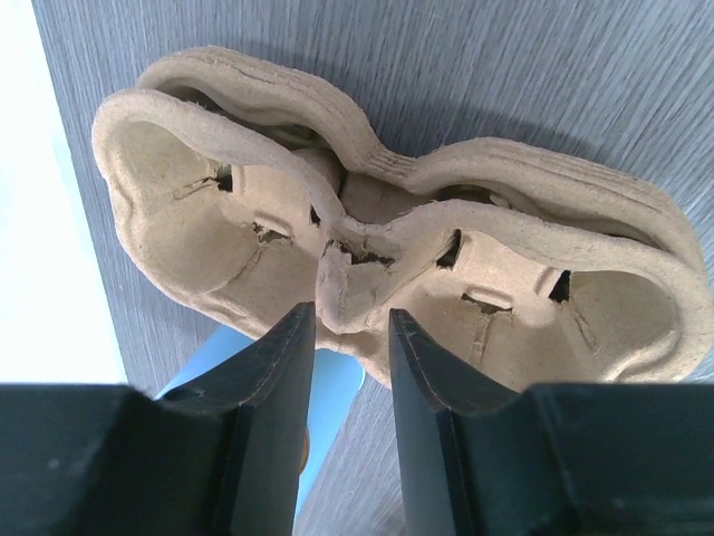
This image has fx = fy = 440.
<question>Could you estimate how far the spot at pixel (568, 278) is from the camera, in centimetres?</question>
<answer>About 16.7 centimetres.</answer>
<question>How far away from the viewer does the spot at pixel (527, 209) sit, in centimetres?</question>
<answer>About 12.7 centimetres.</answer>
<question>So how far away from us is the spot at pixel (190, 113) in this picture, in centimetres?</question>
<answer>About 13.3 centimetres.</answer>
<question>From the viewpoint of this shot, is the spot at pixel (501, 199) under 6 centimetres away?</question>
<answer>No.</answer>
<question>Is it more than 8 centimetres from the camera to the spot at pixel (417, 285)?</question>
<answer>Yes.</answer>
